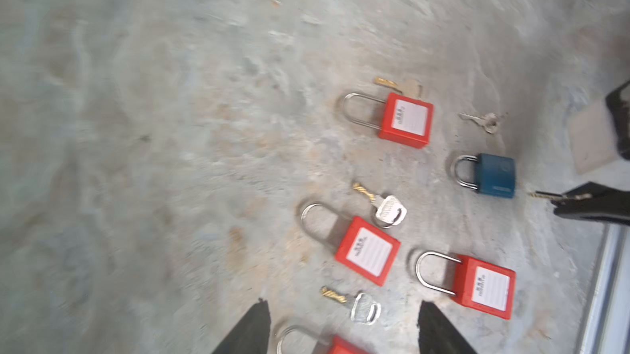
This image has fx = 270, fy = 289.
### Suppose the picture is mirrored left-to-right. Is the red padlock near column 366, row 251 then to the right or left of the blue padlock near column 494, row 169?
Right.

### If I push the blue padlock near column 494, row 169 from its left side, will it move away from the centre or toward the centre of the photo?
Away from the centre.

